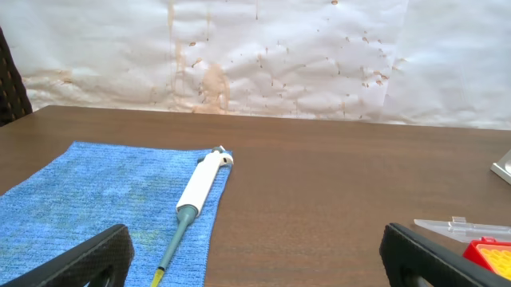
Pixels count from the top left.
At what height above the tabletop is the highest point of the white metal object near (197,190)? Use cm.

2.0 centimeters

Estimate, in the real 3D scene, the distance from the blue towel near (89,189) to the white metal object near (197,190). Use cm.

15.9 centimeters

